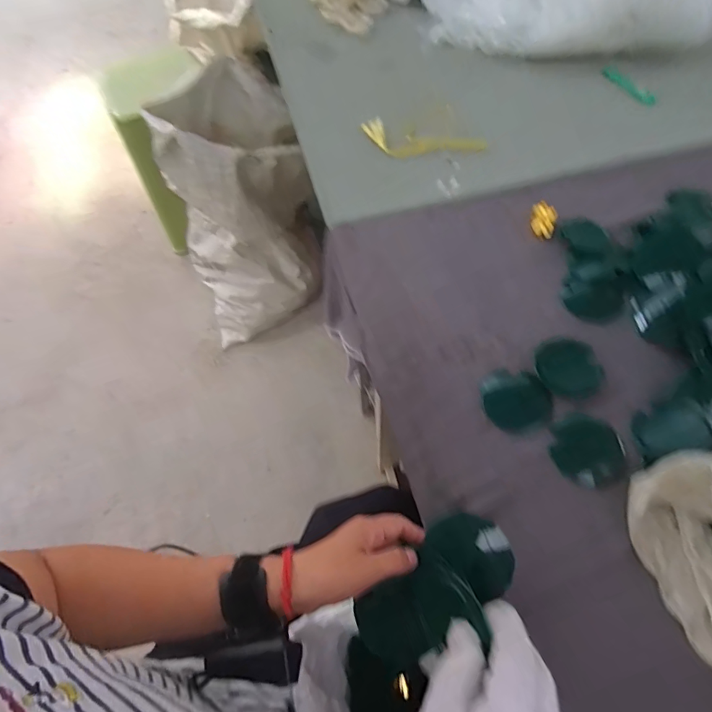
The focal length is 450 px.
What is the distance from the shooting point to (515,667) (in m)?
0.277

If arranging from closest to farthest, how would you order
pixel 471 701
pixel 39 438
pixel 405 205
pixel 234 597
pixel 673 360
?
pixel 471 701, pixel 234 597, pixel 673 360, pixel 405 205, pixel 39 438

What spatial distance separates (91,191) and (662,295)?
6.484ft

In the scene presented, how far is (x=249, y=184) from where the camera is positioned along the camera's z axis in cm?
105.1

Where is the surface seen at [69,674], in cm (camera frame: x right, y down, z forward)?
(-14.8, 16.4, 23.3)

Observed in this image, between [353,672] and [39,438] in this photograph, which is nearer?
[353,672]

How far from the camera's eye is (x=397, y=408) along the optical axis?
0.497m

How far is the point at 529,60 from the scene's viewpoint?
0.865 m

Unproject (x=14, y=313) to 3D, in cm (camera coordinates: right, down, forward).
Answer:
(-116.1, -14.4, 153.7)

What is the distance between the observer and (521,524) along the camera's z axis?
432 millimetres

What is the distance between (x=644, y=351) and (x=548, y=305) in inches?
4.65

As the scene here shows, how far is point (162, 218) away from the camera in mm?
1630

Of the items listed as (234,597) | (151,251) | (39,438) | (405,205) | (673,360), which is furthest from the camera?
(151,251)

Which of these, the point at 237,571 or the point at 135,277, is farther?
the point at 135,277

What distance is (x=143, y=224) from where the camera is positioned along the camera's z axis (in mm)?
1634

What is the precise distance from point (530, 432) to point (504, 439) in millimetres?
30

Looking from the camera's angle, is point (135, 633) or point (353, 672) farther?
point (353, 672)

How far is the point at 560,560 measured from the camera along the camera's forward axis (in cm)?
41.1

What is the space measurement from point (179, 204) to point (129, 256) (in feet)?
0.798

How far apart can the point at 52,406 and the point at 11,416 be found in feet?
0.327

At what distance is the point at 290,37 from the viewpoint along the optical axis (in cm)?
105.5

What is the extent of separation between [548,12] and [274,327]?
926 mm

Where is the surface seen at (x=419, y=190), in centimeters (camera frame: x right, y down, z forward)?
(9.2, -24.0, 65.4)
